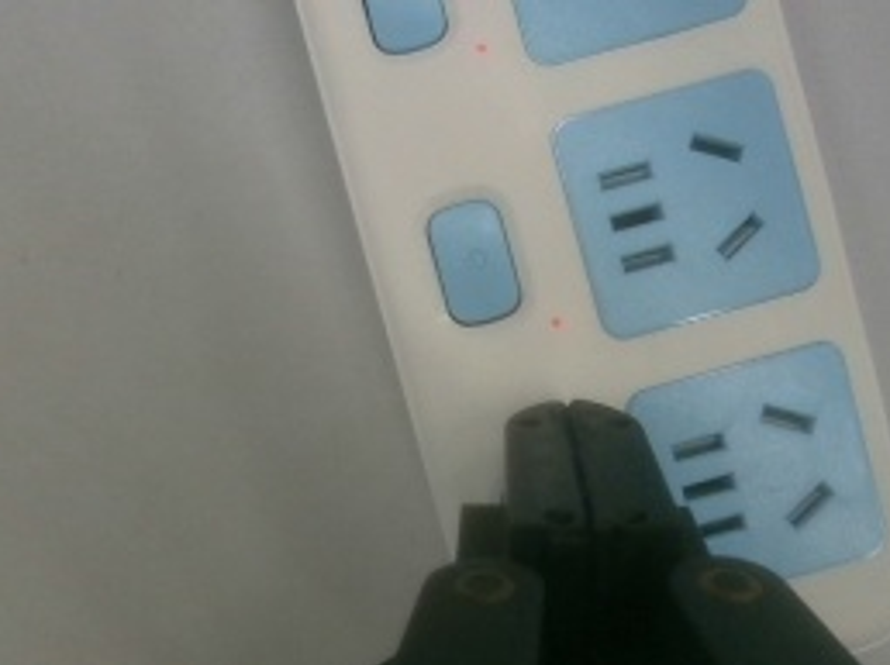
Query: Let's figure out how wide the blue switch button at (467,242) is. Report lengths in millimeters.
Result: 10mm.
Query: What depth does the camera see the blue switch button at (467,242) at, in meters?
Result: 0.112m.
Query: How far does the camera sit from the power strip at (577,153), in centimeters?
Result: 11.1cm.
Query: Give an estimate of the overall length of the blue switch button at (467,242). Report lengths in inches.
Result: 0.7in.
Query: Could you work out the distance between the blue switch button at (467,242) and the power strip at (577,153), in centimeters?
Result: 2.1cm.
